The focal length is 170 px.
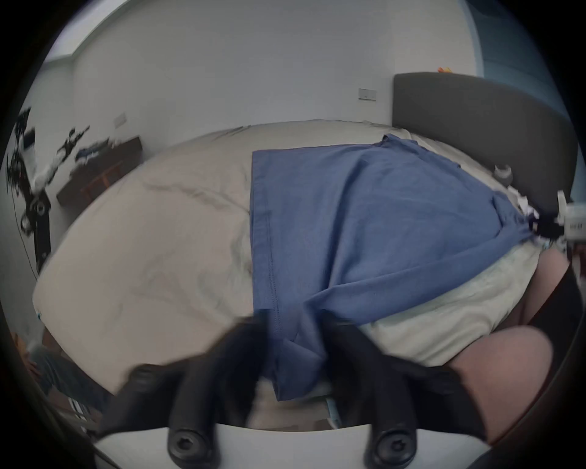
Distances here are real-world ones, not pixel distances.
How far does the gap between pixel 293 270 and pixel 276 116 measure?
1.368 meters

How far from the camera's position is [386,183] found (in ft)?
0.858

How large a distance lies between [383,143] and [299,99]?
951 mm

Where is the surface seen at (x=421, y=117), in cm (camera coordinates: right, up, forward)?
(90.1, 82.5, 80.8)

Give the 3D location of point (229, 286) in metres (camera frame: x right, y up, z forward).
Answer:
(-0.057, -0.046, 0.145)

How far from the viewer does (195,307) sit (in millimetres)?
129

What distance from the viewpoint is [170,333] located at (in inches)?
4.25

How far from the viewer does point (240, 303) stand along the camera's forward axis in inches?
5.23

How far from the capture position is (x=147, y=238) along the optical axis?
0.672 ft

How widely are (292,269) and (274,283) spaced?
0.020 m

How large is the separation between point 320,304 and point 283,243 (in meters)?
0.078

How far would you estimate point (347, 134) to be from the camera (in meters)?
0.653

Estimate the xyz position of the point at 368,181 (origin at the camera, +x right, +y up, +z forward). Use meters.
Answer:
(0.125, 0.090, 0.265)

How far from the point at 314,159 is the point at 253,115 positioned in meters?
1.108

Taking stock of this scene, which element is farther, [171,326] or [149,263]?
[149,263]

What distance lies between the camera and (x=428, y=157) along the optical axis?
371 mm

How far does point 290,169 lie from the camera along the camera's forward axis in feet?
1.069

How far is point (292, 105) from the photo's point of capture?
1085 millimetres

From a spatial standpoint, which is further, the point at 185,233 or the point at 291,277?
the point at 185,233

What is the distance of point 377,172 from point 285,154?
22.6 cm

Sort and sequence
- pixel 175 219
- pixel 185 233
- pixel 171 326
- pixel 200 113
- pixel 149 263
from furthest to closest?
pixel 200 113 > pixel 175 219 > pixel 185 233 > pixel 149 263 > pixel 171 326

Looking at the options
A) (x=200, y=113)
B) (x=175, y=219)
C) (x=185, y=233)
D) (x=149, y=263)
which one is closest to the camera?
(x=149, y=263)

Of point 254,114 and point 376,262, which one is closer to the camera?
point 376,262
